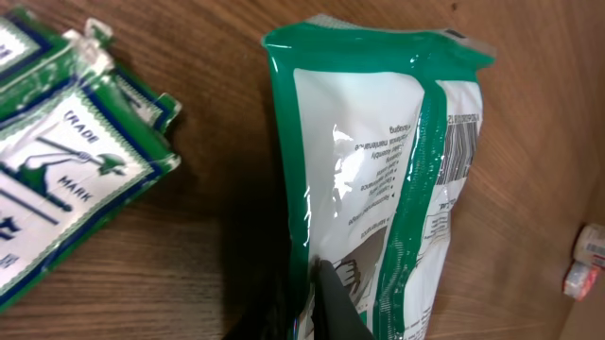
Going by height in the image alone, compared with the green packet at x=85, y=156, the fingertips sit lower.
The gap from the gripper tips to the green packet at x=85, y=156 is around 0.07 m.
